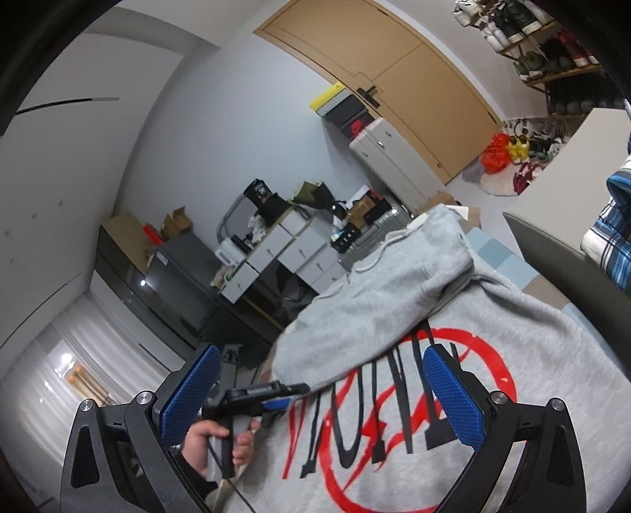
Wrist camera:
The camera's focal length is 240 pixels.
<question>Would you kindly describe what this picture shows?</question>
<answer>A tilted wide-angle view of a room shows a grey hoodie with red and black lettering spread out in front of a gripper with blue pads, with a hand holding a black device, white drawers, a door and shelves of shoes also in view.</answer>
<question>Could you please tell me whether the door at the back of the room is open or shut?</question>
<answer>The door is shut.</answer>
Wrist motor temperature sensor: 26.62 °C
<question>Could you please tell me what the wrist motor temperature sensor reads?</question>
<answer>26.62 °C</answer>
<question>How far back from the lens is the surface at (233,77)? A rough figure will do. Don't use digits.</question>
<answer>One hundred thirty-seven centimetres.</answer>
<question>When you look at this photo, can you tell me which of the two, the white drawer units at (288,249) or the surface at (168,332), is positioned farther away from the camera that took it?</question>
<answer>The surface at (168,332).</answer>
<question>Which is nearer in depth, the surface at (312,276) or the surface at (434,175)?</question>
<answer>The surface at (434,175).</answer>
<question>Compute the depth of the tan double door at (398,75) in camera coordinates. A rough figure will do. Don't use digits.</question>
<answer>One hundred twenty-eight centimetres.</answer>
